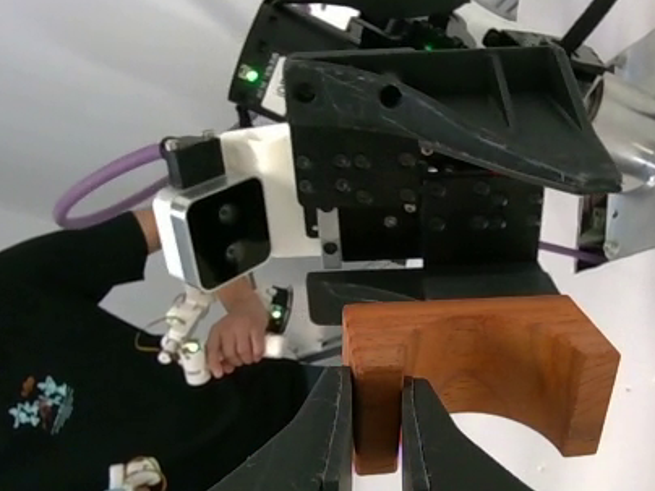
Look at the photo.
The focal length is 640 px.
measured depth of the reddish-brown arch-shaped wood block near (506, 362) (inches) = 6.0
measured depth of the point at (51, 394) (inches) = 38.6
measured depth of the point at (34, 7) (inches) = 46.2
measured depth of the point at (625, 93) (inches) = 18.8
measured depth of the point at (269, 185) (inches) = 11.2
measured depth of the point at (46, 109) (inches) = 58.7
